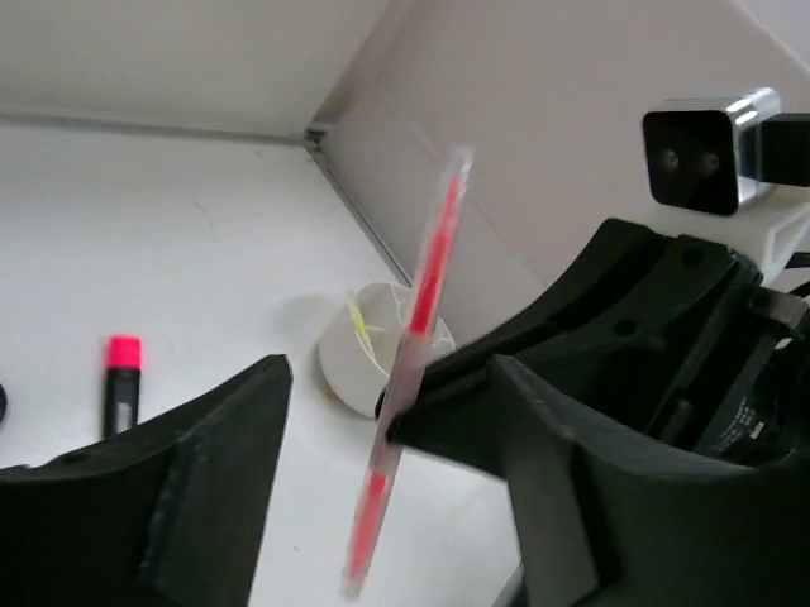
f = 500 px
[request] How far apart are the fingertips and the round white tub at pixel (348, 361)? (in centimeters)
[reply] ~38.8 cm
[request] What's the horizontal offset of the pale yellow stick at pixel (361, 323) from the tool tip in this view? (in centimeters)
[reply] Left by 4.3 cm
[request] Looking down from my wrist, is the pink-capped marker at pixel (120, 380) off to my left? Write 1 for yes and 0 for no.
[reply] 1
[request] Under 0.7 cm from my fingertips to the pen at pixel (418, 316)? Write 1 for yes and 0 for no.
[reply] 0
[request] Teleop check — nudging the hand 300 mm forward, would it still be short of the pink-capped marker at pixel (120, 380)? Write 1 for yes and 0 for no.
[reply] 0
